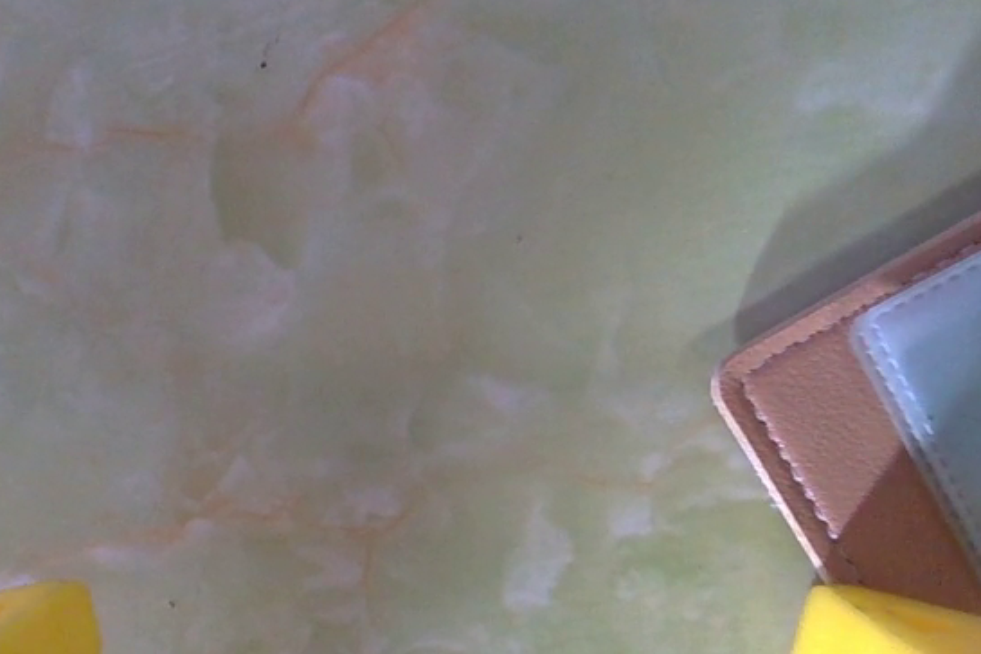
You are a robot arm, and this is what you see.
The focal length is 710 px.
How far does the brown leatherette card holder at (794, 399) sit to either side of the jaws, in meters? right: 0.045
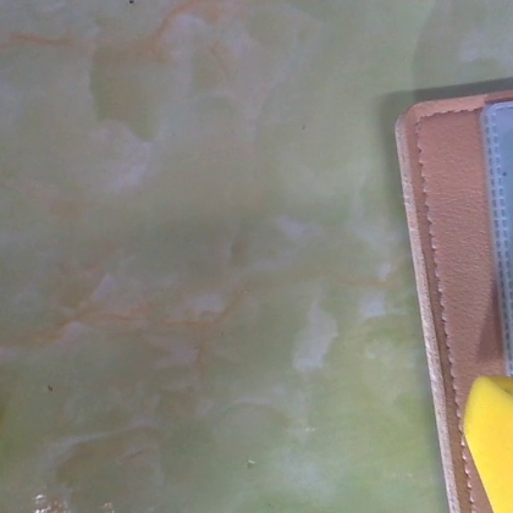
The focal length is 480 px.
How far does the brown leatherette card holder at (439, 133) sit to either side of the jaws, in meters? right: 0.046
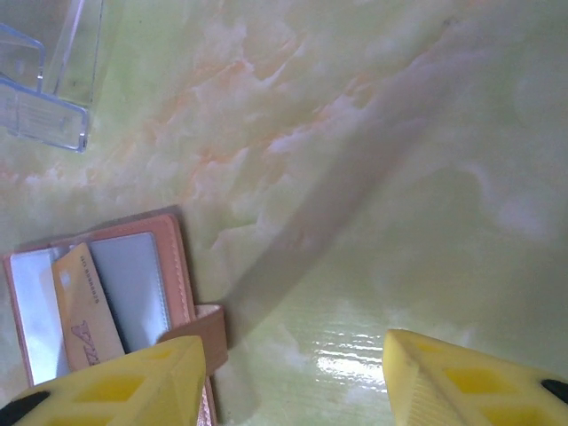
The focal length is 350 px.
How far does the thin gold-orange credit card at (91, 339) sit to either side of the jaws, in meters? left: 0.101
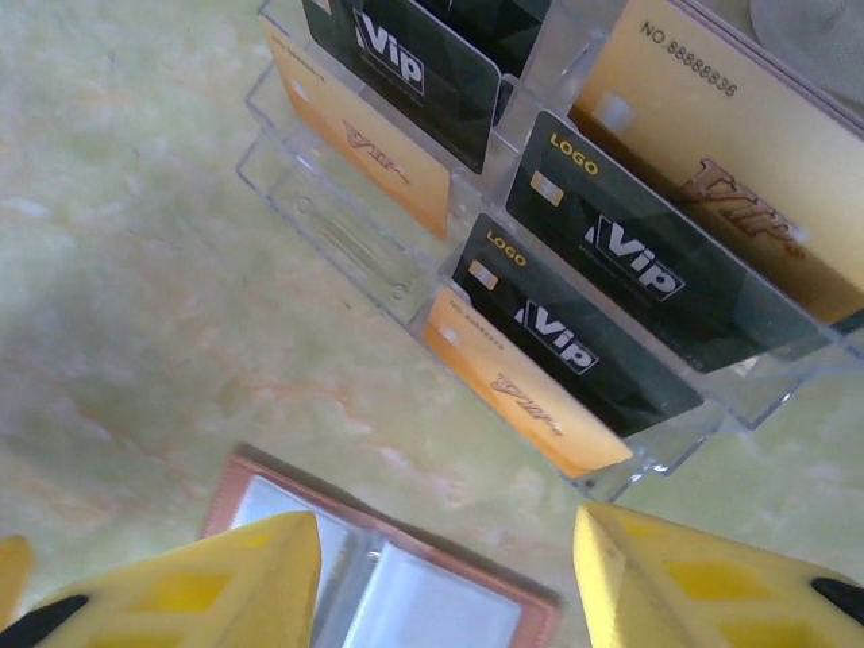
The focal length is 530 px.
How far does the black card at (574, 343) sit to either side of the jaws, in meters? right: 0.043
